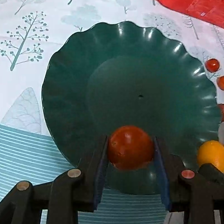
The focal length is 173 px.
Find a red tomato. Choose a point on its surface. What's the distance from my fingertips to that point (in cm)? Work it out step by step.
Where the fingertips would meet: at (127, 142), depth: about 13.1 cm
Red tomato: at (129, 146), depth: about 10.5 cm
Forward = object depth - fingertip depth = 10.5 - 13.1 = -2.6 cm
Right of the fingertips: about 0.1 cm
Down from the fingertips: about -0.4 cm
Total distance = sqrt(forward^2 + right^2 + down^2) = sqrt((-2.6)^2 + 0.1^2 + (-0.4)^2) = 2.6 cm
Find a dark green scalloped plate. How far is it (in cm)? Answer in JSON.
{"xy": [124, 65], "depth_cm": 23.9}
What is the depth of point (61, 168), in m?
0.164
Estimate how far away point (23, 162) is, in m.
0.152
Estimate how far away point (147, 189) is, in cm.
15.7
